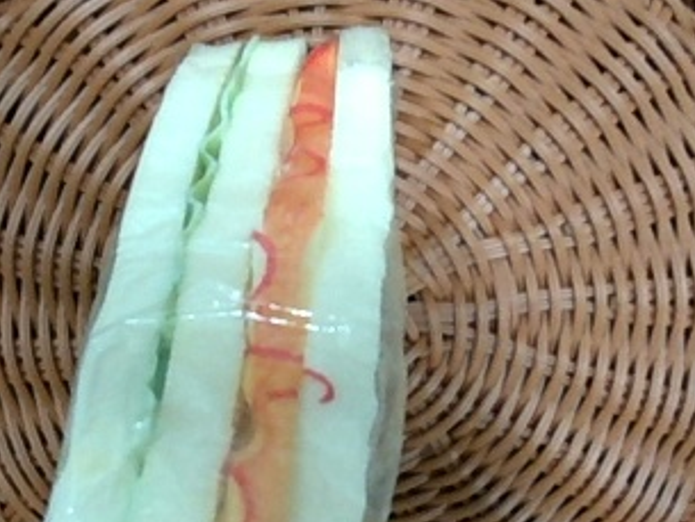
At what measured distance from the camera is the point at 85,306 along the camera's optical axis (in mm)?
220

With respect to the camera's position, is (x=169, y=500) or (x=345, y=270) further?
(x=345, y=270)

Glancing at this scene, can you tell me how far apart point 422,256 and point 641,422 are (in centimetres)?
6.8

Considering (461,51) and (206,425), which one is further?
(461,51)

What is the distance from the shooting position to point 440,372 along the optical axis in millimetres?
221

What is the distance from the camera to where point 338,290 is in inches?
6.13

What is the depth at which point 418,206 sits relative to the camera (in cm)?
21.6

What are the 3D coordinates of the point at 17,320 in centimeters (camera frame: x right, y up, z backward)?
(-8.4, -1.5, -22.3)

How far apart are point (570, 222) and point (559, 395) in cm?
4.3

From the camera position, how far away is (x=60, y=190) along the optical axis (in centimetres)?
21.8

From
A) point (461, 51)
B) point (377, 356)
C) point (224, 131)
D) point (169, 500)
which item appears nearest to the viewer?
point (169, 500)

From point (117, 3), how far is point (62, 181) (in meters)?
0.045

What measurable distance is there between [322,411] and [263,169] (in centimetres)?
5.2

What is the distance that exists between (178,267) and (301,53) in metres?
0.061

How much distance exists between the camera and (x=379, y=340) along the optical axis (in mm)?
153

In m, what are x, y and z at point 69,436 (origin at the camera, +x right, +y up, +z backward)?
(-0.045, -0.028, -0.141)

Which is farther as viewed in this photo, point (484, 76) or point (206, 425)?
point (484, 76)

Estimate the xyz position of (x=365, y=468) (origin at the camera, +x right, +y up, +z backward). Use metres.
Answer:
(0.003, -0.033, -0.140)

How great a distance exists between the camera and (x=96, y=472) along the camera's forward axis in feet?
0.441

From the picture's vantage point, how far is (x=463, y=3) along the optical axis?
0.685 ft

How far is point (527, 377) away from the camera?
22.0 centimetres

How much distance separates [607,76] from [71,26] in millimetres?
127

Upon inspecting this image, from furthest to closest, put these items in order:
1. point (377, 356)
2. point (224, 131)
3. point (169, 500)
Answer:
point (224, 131)
point (377, 356)
point (169, 500)
